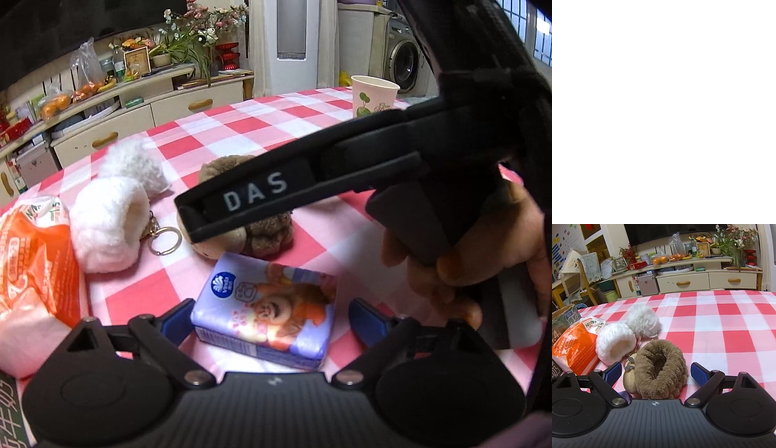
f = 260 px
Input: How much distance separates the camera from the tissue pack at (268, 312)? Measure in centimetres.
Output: 12.2
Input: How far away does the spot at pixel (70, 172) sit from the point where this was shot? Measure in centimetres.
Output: 28.3
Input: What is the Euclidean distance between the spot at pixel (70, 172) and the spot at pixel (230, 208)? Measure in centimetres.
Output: 36.7
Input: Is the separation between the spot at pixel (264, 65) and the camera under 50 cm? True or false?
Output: False
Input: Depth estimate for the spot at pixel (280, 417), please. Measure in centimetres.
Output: 4.8
